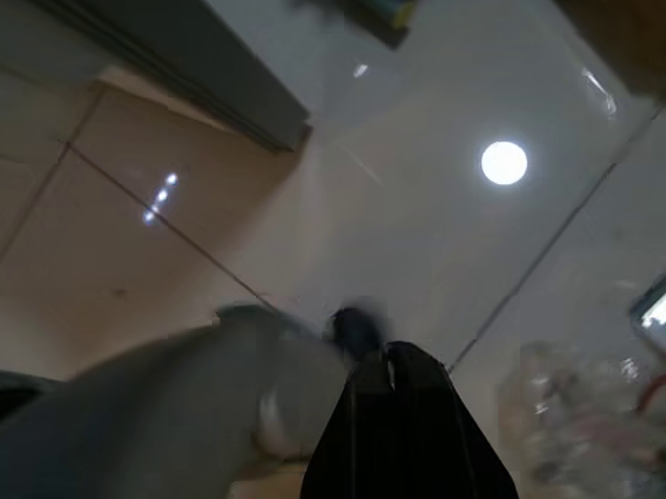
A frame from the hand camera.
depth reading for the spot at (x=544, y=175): 25 inches
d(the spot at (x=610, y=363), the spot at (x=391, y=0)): 19 inches
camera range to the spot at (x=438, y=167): 26 inches
